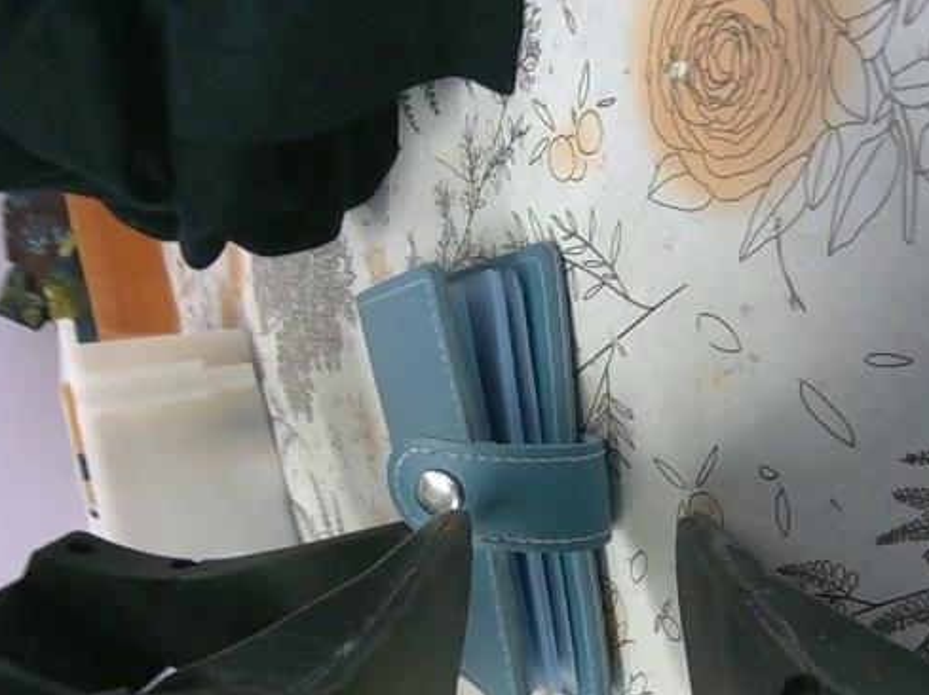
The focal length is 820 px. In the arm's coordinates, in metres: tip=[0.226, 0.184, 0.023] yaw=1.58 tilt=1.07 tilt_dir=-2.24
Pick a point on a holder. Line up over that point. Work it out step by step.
Holder: pixel (498, 376)
Going straight down, the gripper lands at: (659, 509)
Error right in the image ≈ -0.036 m
Error up in the image ≈ 0.021 m
Image right, in the arm's axes = (cos(yaw), sin(yaw)) = (cos(1.58), sin(1.58)) = (-0.009, 1.000)
Image up, in the arm's axes = (-sin(yaw), cos(yaw)) = (-1.000, -0.009)
Move = error right × image right + error up × image up = -0.036 × (-0.009, 1.000) + 0.021 × (-1.000, -0.009) = (-0.021, -0.036) m
Target = tip + move = (0.226, 0.184) + (-0.021, -0.036) = (0.205, 0.148) m
Length of the move = √((-0.021)² + (-0.036)²) = 0.042 m
Lined up to begin with (within 0.02 m)? 0.042 ≥ 0.02, so no
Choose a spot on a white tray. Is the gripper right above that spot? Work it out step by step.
White tray: pixel (175, 443)
Going straight down, the gripper lands at: (659, 509)
Error right in the image ≈ -0.272 m
Error up in the image ≈ -0.046 m (measured parallel to the ground, though from here the point appears above the landing spot)
Image right, in the arm's axes = (cos(yaw), sin(yaw)) = (cos(1.58), sin(1.58)) = (-0.009, 1.000)
Image up, in the arm's axes = (-sin(yaw), cos(yaw)) = (-1.000, -0.009)
Move = error right × image right + error up × image up = -0.272 × (-0.009, 1.000) + (-0.046) × (-1.000, -0.009) = (0.048, -0.272) m
Target = tip + move = (0.226, 0.184) + (0.048, -0.272) = (0.274, -0.088) m
Length of the move = √(0.048² + (-0.272)²) = 0.276 m
Lined up (within 0.02 m)? 0.276 ≥ 0.02, so no
